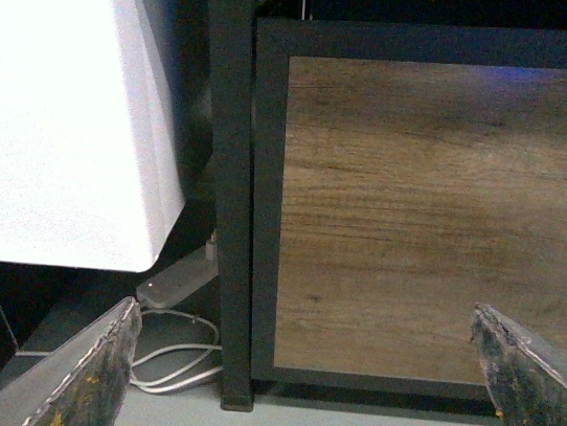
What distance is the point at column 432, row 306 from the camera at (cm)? The point at column 432, row 306 sits about 48.6 centimetres away.
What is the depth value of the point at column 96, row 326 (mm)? I'd estimate 82 millimetres.
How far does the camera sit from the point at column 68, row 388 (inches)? That's 2.7 inches.
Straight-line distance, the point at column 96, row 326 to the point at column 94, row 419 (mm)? approx 18 millimetres
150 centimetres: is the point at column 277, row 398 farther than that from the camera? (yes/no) No.
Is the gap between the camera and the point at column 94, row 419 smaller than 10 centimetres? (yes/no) Yes.
